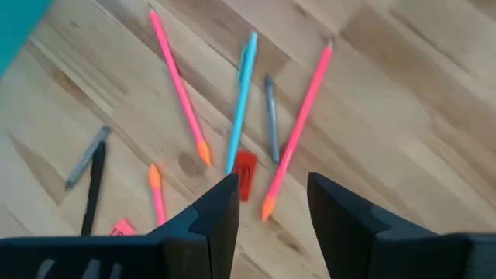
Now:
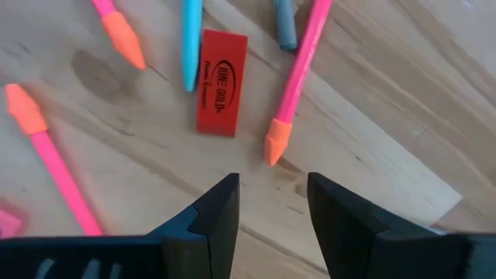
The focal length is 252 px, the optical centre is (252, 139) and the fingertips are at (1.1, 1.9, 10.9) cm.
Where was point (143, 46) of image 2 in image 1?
[211, 154]
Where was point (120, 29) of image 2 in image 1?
[202, 146]
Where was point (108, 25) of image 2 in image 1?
[197, 143]
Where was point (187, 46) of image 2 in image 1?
[230, 157]
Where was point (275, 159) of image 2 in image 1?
[266, 215]
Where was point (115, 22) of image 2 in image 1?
[201, 143]
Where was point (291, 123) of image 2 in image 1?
[275, 197]
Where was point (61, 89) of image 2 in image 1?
[171, 169]
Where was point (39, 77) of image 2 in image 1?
[163, 162]
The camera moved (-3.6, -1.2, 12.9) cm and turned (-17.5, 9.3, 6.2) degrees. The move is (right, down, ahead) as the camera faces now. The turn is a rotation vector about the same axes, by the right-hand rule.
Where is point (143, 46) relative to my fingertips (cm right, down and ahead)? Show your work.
Same point in image 1: (211, 154)
Lens distortion: small
Without the rotation = (211, 154) rotated by (17.5, -9.3, -6.2) degrees = (163, 82)
Shift in y = 82 − 46 = 36 px
Pixels from centre = 82 − 139 = -57 px
Depth = (focal length × move down − pixels from centre × move ahead) ÷ shift = (252 × (-1.2) − (-57) × 12.9) ÷ 36 = (-302.4 − (-735.3)) ÷ 36 = 432.9 ÷ 36 = 12.0 cm
Right of the camera = (x − centre x) × depth ÷ focal length = (143 − 252) × 12.0 ÷ 252 = -5.2 cm
Down from the camera = (y − centre y) × depth ÷ focal length = (46 − 139) × 12.0 ÷ 252 = -4.4 cm
Offset = (right, down, depth) − fingertips = (-5.2, -4.4, 12.0) − (1.1, 1.9, 10.9) = (-6.3, -6.3, 1.1) cm
Between the fingers? no
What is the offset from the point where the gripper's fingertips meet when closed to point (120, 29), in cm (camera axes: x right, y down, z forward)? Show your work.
Same point in image 1: (202, 146)
Lens distortion: small
Without the rotation = (202, 146) rotated by (17.5, -9.3, -6.2) degrees = (151, 74)
Shift in y = 74 − 29 = 45 px
Pixels from centre = 74 − 139 = -65 px
Depth = (focal length × move down − pixels from centre × move ahead) ÷ shift = (252 × (-1.2) − (-65) × 12.9) ÷ 45 = (-302.4 − (-838.5)) ÷ 45 = 536.1 ÷ 45 = 11.9 cm
Right of the camera = (x − centre x) × depth ÷ focal length = (120 − 252) × 11.9 ÷ 252 = -6.2 cm
Down from the camera = (y − centre y) × depth ÷ focal length = (29 − 139) × 11.9 ÷ 252 = -5.2 cm
Offset = (right, down, depth) − fingertips = (-6.2, -5.2, 11.9) − (1.1, 1.9, 10.9) = (-7.3, -7.1, 1.0) cm
Between the fingers? no
